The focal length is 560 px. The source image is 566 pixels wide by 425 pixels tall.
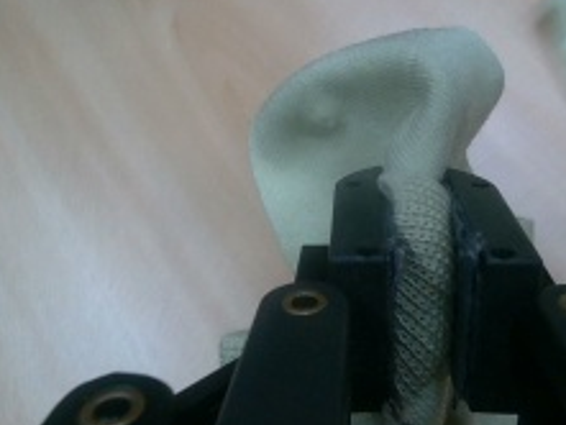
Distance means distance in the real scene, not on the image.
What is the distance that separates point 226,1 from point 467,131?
0.154 meters

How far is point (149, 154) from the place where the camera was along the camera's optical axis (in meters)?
0.207

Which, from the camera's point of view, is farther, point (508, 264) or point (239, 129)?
point (239, 129)

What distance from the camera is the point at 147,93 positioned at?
8.50 inches

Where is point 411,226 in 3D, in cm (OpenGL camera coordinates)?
(2.0, -0.2, -8.5)

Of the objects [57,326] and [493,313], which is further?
[57,326]

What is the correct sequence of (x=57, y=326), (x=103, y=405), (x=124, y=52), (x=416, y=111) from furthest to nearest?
(x=124, y=52), (x=57, y=326), (x=416, y=111), (x=103, y=405)

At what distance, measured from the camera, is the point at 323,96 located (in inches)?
3.99

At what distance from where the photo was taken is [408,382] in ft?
0.272

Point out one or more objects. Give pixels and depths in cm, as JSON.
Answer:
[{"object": "held sock", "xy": [390, 113], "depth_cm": 10.1}]

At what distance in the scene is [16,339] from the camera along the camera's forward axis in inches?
7.47

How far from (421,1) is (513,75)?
48mm

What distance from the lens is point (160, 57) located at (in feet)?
0.725

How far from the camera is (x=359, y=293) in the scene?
0.250 feet

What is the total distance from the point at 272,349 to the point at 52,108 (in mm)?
185

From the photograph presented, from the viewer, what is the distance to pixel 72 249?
0.198 metres

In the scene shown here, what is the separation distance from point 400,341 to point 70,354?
0.440ft

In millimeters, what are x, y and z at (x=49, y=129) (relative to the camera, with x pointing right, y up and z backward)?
(-85, 31, -216)
